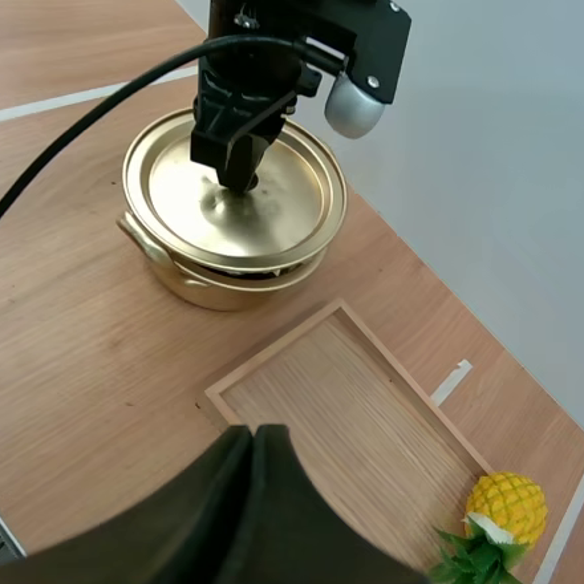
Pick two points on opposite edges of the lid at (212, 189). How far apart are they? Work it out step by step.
Actual size ≈ 17.5 cm
Edges: (123, 179), (346, 206)
Apparent size = √((346 − 123)² + (206 − 179)²) = 225 px
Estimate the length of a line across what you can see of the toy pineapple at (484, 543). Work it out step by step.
Actual size ≈ 6.1 cm
Edges: (442, 538), (529, 549)
Apparent size = √((529 − 442)² + (549 − 538)²) = 88 px
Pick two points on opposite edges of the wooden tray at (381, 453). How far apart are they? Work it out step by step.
Actual size ≈ 19.7 cm
Edges: (266, 348), (433, 532)
Apparent size = √((433 − 266)² + (532 − 348)²) = 248 px
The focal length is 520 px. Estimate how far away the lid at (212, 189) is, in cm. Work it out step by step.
Depth = focal length × actual size ÷ apparent size = 520 × 17.5 ÷ 225 = 40.4 cm
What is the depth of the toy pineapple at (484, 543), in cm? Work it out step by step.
Depth = focal length × actual size ÷ apparent size = 520 × 6.1 ÷ 88 = 36.0 cm
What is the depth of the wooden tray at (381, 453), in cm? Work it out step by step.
Depth = focal length × actual size ÷ apparent size = 520 × 19.7 ÷ 248 = 41.3 cm
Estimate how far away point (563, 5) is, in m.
0.379
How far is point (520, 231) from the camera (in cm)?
48.5
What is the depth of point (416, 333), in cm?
51.7
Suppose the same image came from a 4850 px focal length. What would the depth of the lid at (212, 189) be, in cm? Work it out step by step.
Depth = focal length × actual size ÷ apparent size = 4850 × 17.5 ÷ 225 = 377.2 cm
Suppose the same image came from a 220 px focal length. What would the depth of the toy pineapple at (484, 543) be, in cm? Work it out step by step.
Depth = focal length × actual size ÷ apparent size = 220 × 6.1 ÷ 88 = 15.2 cm
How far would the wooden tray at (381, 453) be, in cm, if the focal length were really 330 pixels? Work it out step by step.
Depth = focal length × actual size ÷ apparent size = 330 × 19.7 ÷ 248 = 26.2 cm
